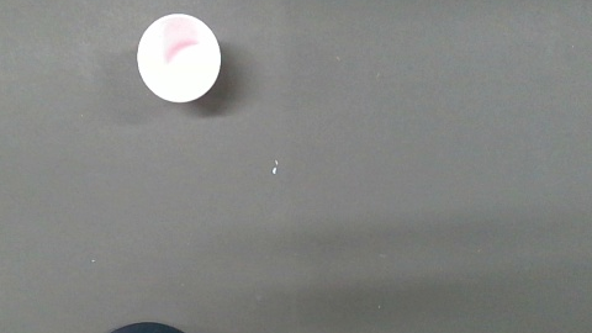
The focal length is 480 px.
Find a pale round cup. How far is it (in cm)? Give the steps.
Position in the image: (178, 58)
Opposite edges: (179, 14), (179, 102)
Apparent size = 102 - 14 = 88 px
Actual size ≈ 7.8 cm
Distance = focal length * actual size / apparent size = 480 * 7.8 / 88 = 42.5 cm
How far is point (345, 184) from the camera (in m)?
0.546
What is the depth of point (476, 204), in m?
0.551
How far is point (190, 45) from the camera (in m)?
0.460
